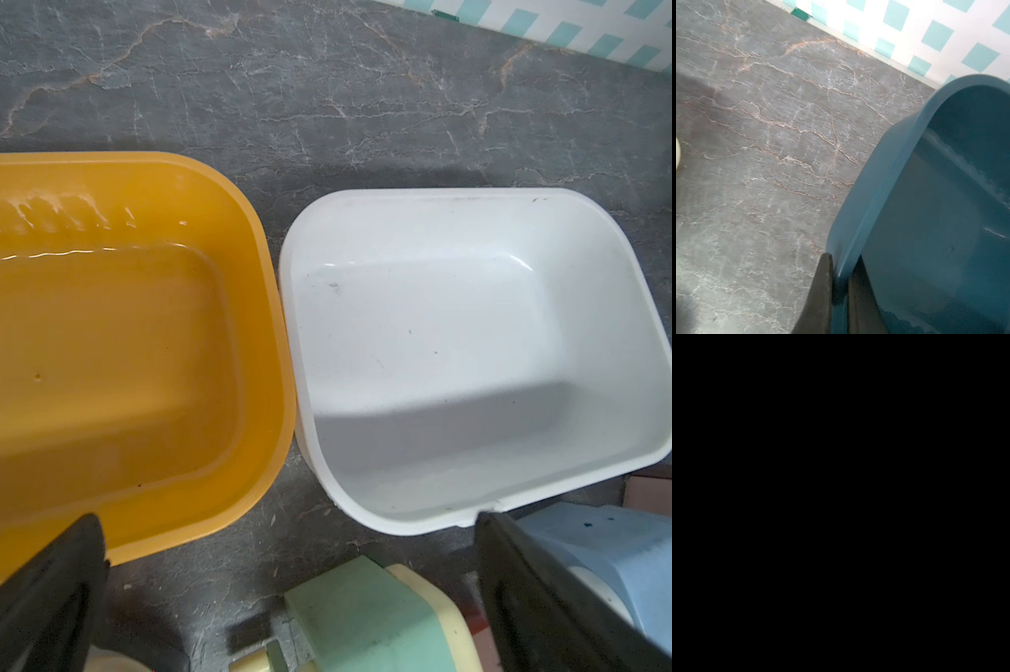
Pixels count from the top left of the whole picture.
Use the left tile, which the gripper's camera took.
* **the green sharpener @ x=365, y=617 horizontal side vs hand:** Right
* **viewer distance to the yellow box @ x=4, y=360:** 20.0 centimeters
* **the green sharpener @ x=365, y=617 along-axis offset from fingertips:** 2.5 centimeters
